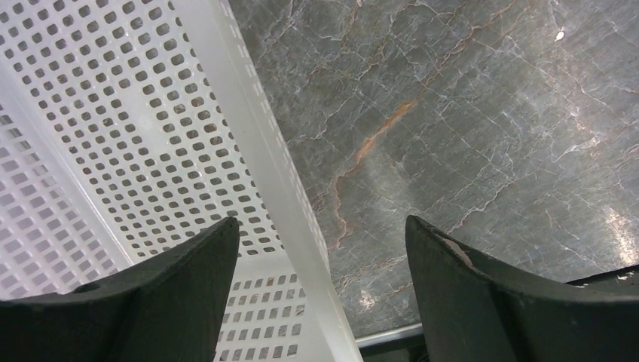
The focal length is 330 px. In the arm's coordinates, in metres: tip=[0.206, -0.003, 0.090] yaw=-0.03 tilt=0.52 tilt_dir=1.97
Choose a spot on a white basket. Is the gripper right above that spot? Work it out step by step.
White basket: at (125, 167)
Spot straight below the gripper: (320, 222)
Gap right in the image ~ -0.177 m
Gap up in the image ~ -0.014 m, after correcting for the viewing angle (in raw pixels, the point is above the landing spot)
Image right, in the arm's axes = (cos(yaw), sin(yaw)) = (cos(-0.03), sin(-0.03)) = (1.000, -0.030)
Image up, in the arm's axes = (-sin(yaw), cos(yaw)) = (0.030, 1.000)
Move = gap right * image right + gap up * image up = -0.177 * (1.000, -0.030) + (-0.014) * (0.030, 1.000) = (-0.177, -0.009) m
Target = tip + move = (0.206, -0.003) + (-0.177, -0.009) = (0.029, -0.012) m
Length of the move = sqrt((-0.177)**2 + (-0.009)**2) = 0.177 m
Lined up (within 0.02 m)? 0.177 >= 0.02, so no
